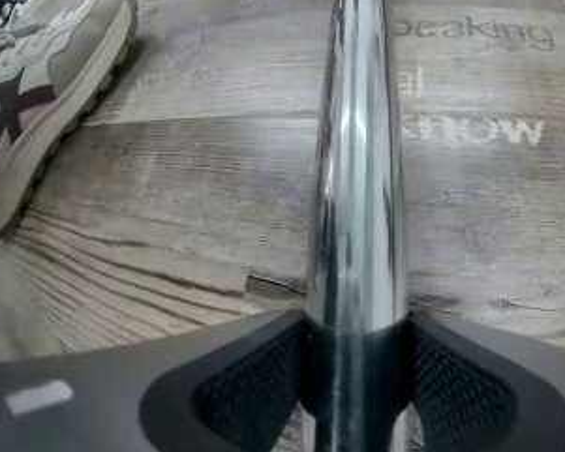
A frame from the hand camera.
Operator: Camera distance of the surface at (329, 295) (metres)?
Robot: 0.102 m from the camera.
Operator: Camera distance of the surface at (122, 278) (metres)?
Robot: Around 0.166 m.
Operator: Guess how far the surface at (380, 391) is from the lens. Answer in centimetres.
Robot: The depth is 9.1 cm.
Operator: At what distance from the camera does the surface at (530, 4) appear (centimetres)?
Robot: 9.9 cm.
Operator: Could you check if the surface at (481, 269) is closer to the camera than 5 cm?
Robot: No
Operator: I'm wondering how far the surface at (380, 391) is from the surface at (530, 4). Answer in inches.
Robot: I get 9.0 in.
